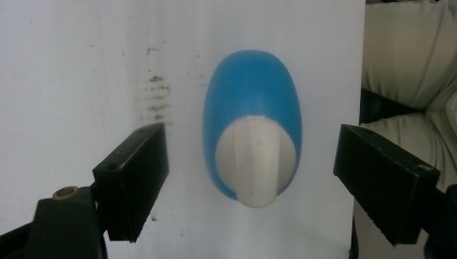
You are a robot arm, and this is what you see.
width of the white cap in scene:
33 mm
